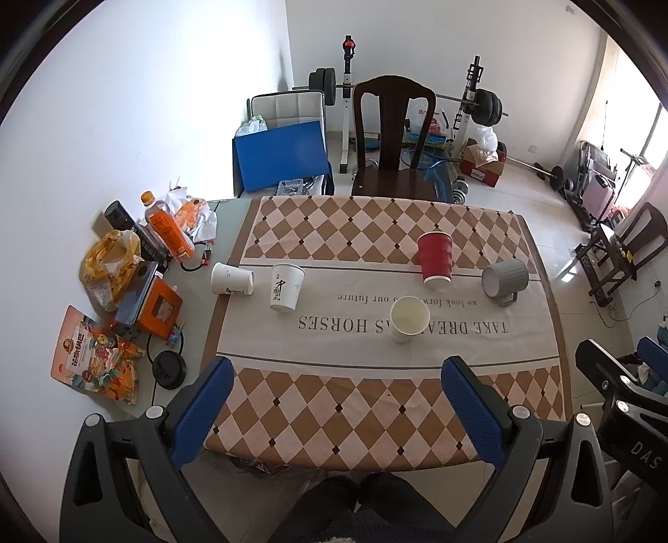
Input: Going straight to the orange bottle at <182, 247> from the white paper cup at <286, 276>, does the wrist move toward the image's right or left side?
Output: Left.
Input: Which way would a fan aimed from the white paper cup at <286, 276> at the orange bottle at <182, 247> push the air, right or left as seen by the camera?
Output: Left.
